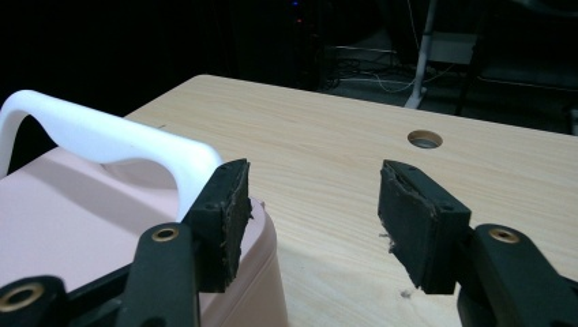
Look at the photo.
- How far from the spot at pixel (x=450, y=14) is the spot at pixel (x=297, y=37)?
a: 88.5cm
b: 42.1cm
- a: 88.5cm
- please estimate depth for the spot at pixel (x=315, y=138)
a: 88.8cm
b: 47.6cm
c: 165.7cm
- b: 47.6cm
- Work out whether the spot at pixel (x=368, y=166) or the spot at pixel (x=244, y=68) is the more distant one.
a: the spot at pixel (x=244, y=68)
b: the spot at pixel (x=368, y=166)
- a: the spot at pixel (x=244, y=68)
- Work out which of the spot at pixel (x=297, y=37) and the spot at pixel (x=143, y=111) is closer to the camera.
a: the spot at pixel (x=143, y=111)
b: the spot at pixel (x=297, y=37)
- a: the spot at pixel (x=143, y=111)
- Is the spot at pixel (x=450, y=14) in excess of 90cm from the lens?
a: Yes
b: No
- a: Yes
